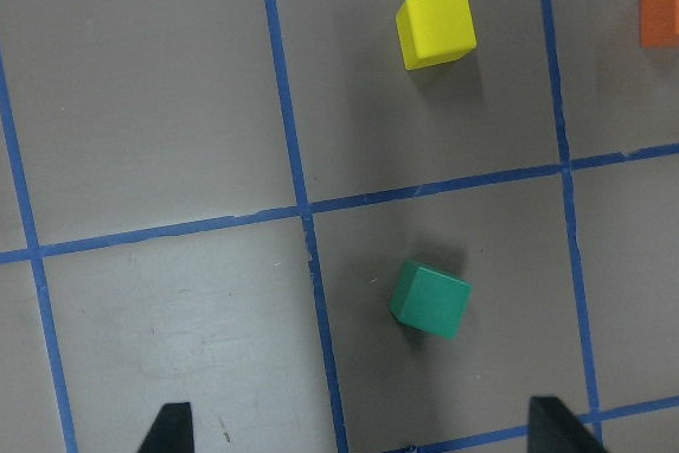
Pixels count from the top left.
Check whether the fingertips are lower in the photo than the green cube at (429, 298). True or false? True
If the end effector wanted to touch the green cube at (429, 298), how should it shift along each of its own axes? Right by 7.9 centimetres / down by 4.3 centimetres / forward by 28.3 centimetres
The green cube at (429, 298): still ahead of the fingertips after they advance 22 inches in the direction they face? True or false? False
